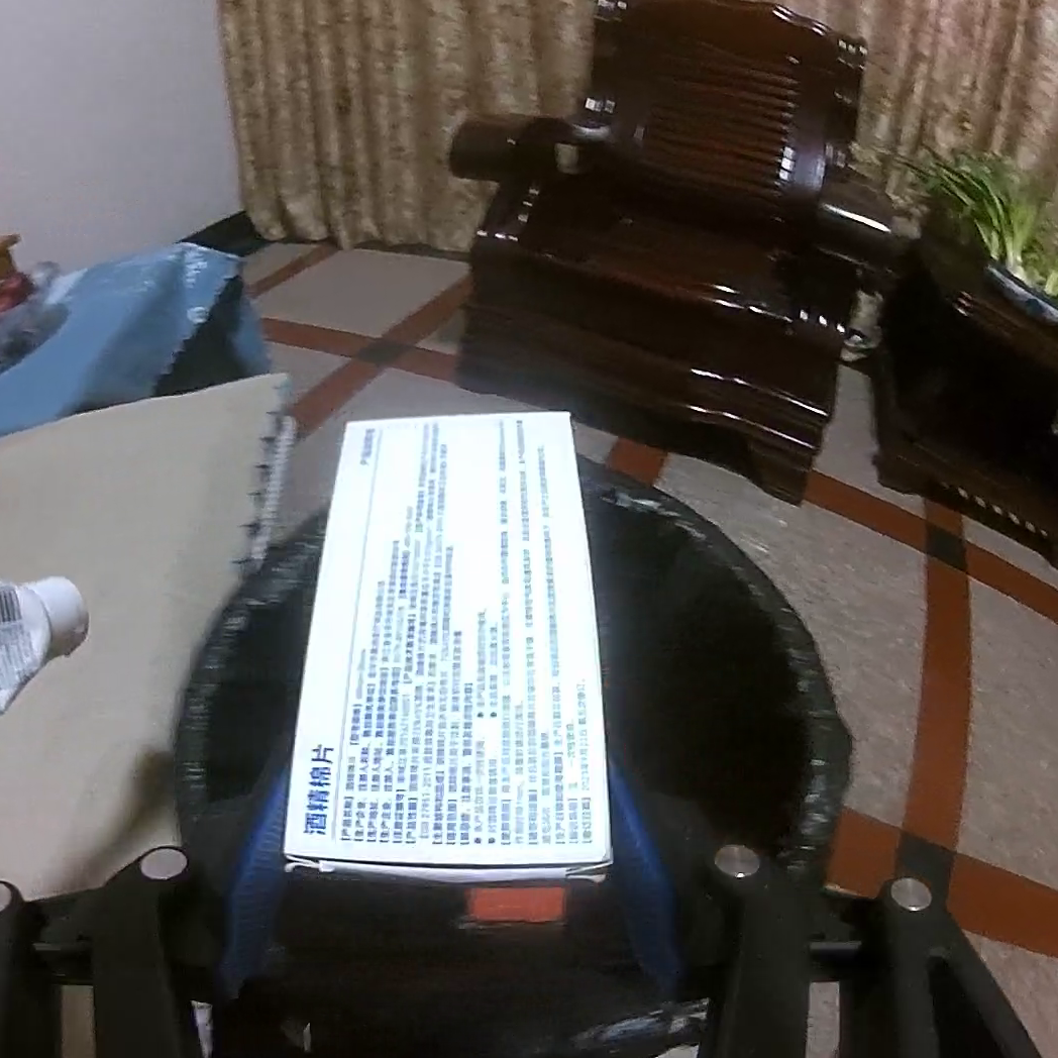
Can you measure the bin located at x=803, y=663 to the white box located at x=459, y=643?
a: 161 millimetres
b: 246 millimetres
b
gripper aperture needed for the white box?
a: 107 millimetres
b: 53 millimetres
b
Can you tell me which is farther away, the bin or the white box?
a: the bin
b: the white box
a
